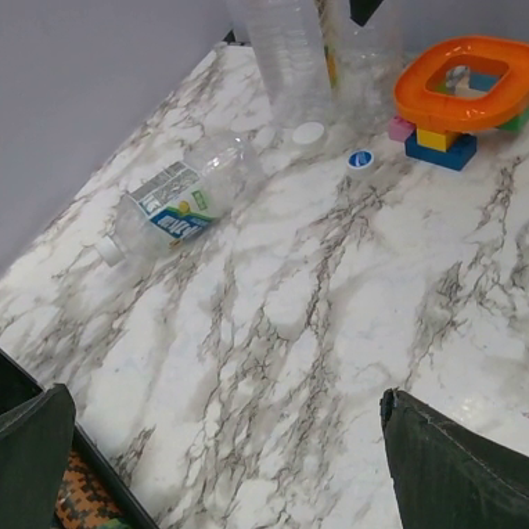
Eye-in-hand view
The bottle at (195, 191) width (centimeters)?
Approx. 7.5 centimeters
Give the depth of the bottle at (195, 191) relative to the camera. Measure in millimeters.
Approx. 560 millimeters
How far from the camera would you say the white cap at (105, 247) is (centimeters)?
Approx. 56.5 centimeters
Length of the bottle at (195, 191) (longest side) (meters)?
Approx. 0.198 meters
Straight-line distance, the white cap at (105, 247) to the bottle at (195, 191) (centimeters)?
Approx. 11.0 centimeters
